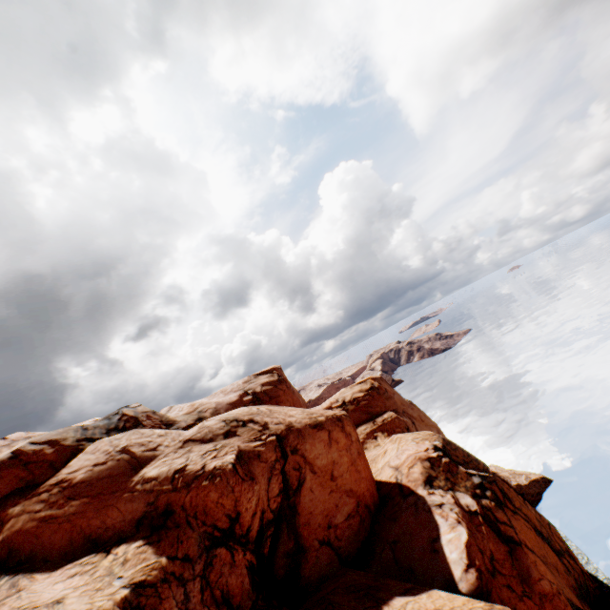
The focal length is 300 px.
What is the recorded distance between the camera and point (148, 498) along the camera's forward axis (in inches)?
676

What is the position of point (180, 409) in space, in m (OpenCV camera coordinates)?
(-11.78, 9.89, 28.89)

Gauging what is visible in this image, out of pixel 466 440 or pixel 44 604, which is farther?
pixel 466 440

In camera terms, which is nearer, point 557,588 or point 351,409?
point 557,588

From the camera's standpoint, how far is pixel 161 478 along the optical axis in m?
18.1

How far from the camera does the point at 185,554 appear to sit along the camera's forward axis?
15.3 m

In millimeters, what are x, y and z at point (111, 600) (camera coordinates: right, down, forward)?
(-7547, 11515, 11867)

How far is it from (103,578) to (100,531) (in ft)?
11.7

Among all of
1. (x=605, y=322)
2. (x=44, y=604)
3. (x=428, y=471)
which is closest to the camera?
(x=44, y=604)

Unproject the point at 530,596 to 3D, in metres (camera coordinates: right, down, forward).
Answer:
(12.46, 16.10, 16.86)

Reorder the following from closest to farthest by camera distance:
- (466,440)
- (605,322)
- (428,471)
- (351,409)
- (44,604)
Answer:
(44,604)
(428,471)
(351,409)
(466,440)
(605,322)

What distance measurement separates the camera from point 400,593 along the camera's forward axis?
1523 centimetres

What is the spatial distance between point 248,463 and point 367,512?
1059 cm

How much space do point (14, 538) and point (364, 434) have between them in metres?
32.7

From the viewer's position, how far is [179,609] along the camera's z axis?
13.2 metres

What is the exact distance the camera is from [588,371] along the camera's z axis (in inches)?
2211

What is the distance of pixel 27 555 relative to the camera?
15.1 metres

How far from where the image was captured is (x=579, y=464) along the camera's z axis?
37.2m

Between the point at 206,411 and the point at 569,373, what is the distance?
223 ft

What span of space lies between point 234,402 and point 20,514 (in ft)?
51.0

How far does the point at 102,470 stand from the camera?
18.7 meters

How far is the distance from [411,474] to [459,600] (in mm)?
9869

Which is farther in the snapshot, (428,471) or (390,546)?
(428,471)
